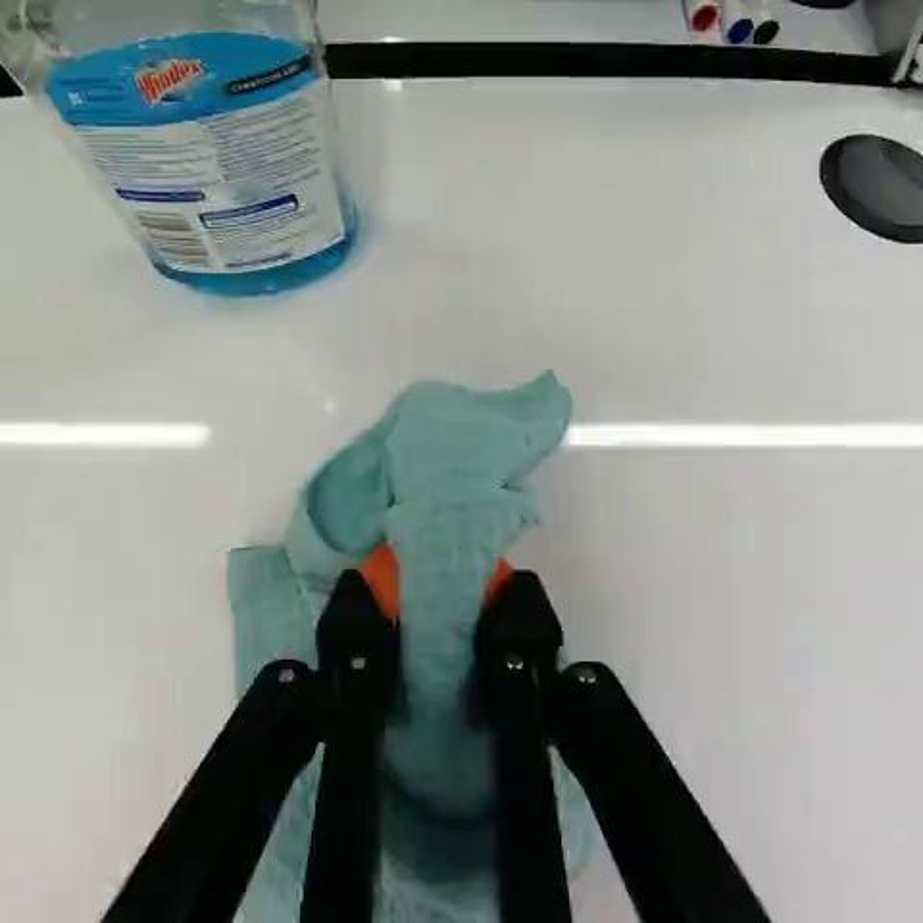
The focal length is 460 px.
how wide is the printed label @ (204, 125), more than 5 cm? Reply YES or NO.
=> YES
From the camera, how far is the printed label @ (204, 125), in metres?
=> Looks like 0.169 m.
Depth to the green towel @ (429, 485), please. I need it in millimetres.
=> Depth: 149 mm.
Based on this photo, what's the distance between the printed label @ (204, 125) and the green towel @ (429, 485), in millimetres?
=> roughly 159 mm
